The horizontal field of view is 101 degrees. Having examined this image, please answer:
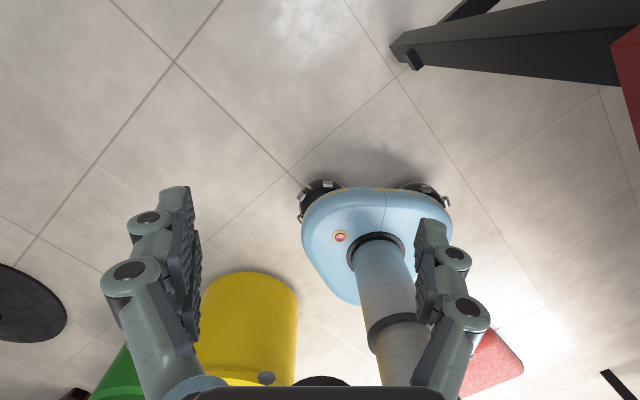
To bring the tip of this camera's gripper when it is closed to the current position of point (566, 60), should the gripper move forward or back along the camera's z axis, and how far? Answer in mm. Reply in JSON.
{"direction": "forward", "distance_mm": 126}

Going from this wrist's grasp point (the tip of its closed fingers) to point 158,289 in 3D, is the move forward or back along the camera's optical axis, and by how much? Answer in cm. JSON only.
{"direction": "back", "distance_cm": 7.1}

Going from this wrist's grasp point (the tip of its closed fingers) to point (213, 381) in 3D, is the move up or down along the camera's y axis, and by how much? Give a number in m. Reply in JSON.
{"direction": "down", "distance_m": 0.022}

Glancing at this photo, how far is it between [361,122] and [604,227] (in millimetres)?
1226

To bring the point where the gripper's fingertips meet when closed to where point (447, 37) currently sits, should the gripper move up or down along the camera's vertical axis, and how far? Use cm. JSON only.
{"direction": "up", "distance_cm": 31.0}

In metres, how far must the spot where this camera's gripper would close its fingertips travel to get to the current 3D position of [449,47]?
0.497

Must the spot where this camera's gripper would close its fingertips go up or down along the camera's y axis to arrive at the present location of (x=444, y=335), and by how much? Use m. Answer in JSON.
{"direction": "down", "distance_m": 0.027}

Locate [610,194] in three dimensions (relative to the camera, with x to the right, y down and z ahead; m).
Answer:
(1.213, -0.023, 1.109)

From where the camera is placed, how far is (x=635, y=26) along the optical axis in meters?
0.196

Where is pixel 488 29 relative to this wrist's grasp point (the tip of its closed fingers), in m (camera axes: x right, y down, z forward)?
(0.246, -0.258, 0.233)

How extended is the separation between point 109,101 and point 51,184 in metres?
0.447

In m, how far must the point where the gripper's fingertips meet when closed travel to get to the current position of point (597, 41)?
0.300

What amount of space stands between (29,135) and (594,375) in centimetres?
332.7

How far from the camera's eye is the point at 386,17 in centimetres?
78.9

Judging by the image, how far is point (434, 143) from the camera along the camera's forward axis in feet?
3.218

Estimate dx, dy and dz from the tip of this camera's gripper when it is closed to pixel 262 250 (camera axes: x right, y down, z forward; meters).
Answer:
(-0.254, 0.214, 1.057)

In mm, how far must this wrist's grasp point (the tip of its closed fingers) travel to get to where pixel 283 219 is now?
993

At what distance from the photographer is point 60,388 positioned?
169.9cm

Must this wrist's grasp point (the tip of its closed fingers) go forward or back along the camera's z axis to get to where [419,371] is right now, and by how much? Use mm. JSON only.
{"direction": "back", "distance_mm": 73}

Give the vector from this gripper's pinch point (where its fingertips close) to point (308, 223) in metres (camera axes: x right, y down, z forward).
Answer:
(-0.030, 0.059, 0.687)
